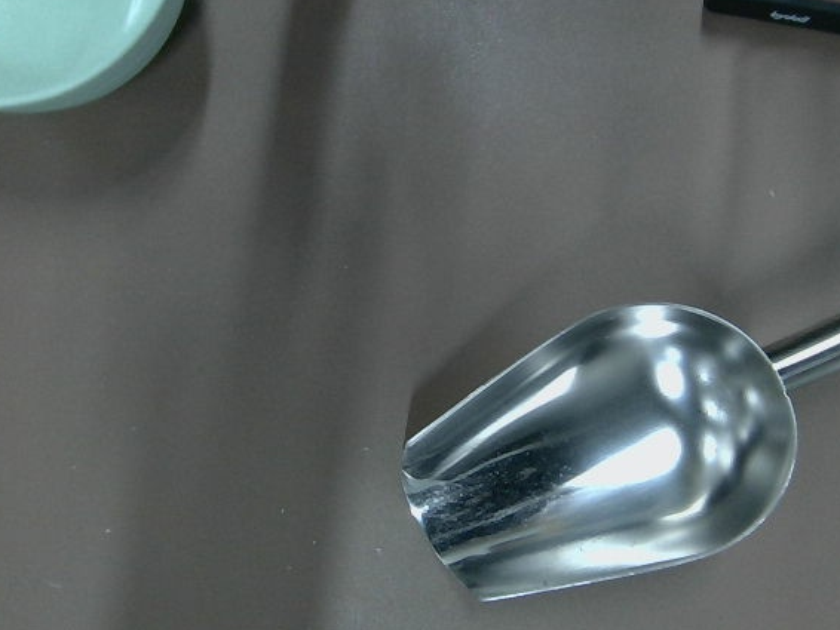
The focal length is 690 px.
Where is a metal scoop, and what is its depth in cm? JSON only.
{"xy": [607, 445], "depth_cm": 26.7}
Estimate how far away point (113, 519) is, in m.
0.289
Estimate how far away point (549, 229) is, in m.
0.289
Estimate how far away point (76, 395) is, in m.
0.290
